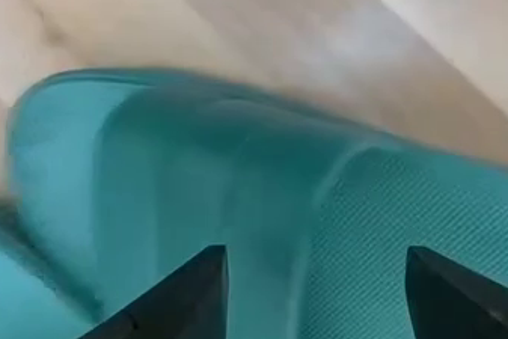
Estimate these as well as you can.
Question: how far to the green slide from gripper tips in each direction
Answer in inches.
Answer: Left 1.7 in, up 0.4 in, forward 1.7 in.

